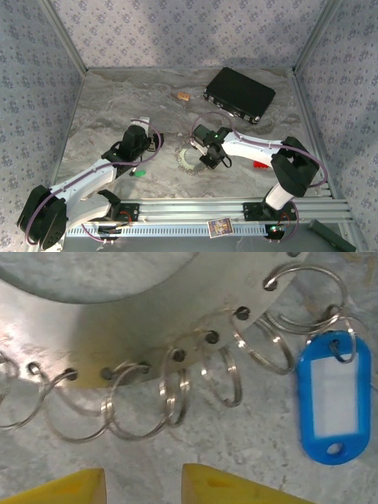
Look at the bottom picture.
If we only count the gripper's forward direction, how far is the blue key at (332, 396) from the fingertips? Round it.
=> About 3 cm.
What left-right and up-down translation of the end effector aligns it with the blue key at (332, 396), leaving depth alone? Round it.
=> Right by 6 cm / up by 0 cm.
